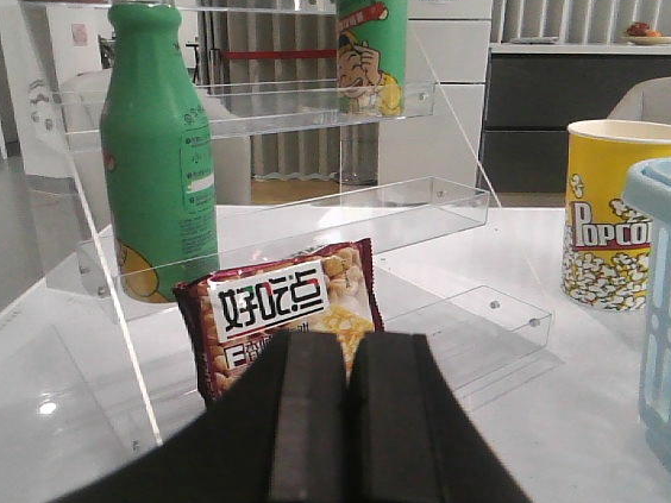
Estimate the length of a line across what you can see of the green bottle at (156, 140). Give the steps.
Physical size ≈ 6.6 cm
Edge pixels: (101, 146), (211, 135)
Size in pixels = √((211 − 101)² + (146 − 135)²) = 111 px
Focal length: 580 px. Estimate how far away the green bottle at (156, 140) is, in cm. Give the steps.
Distance from the camera = focal length × physical size ÷ size in pixels = 580 × 6.6 ÷ 111 = 34.5 cm
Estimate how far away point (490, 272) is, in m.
0.695
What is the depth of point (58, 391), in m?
0.463
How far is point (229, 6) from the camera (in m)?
0.535
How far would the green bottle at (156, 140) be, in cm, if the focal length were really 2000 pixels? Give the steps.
Distance from the camera = focal length × physical size ÷ size in pixels = 2000 × 6.6 ÷ 111 = 118.9 cm
